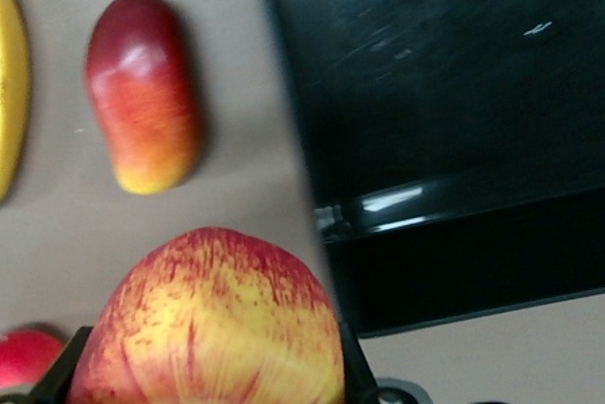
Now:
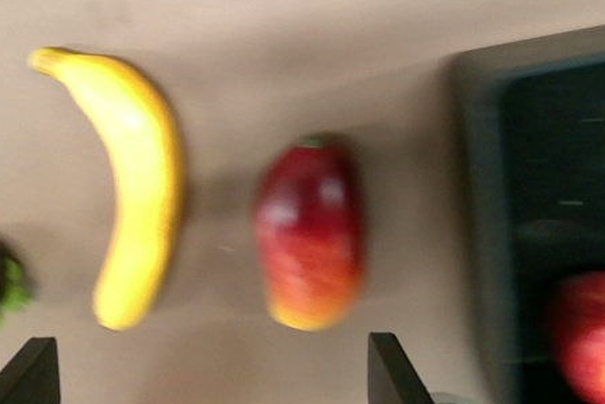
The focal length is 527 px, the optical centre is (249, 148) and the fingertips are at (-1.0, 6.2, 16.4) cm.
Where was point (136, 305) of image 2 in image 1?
out of view
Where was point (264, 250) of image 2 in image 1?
[97, 106]
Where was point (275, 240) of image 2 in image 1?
[100, 87]
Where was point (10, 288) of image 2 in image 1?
out of view
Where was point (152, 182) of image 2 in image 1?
out of view
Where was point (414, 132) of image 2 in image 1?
out of view
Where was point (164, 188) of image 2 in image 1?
out of view
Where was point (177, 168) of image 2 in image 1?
[12, 33]
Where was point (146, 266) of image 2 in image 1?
out of view
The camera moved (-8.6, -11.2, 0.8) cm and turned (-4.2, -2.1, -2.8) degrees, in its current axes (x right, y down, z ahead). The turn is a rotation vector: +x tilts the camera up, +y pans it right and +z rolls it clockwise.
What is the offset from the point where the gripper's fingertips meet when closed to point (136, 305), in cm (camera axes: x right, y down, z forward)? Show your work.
In image 1: out of view, so can't triangulate
Depth: about 33.9 cm
Right of the camera = (x - centre x) * depth / focal length = (136 - 249) * 33.9 / 527 = -7.3 cm
Down from the camera = (y - centre y) * depth / focal length = (305 - 148) * 33.9 / 527 = 10.1 cm
From the fingertips = (right, down, depth) - fingertips = (-7.3, 10.1, 33.9) - (-1.0, 6.2, 16.4) = (-6.3, 3.9, 17.5) cm
Between the fingers? no
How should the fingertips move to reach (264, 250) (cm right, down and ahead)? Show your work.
In image 1: (97, 106)
Lens distortion: small
With the camera's turn undone = (97, 106) rotated by (4.2, 2.1, 2.8) degrees = (120, 61)
Parallax in y = 61 - 250 = -189 px
Pixels from centre = 61 - 148 = -87 px
Depth = (focal length * move down - pixels from centre * move ahead) / parallax = (527 * (-11.2) - (-87) * 0.8) / (-189) = (-5902.4 - (-69.6)) / (-189) = -5832.8 / (-189) = 30.9 cm
Right of the camera = (x - centre x) * depth / focal length = (264 - 249) * 30.9 / 527 = 0.9 cm
Down from the camera = (y - centre y) * depth / focal length = (250 - 148) * 30.9 / 527 = 6.0 cm
From the fingertips = (right, down, depth) - fingertips = (0.9, 6.0, 30.9) - (-1.0, 6.2, 16.4) = (1.9, -0.2, 14.5) cm
Between the fingers? no
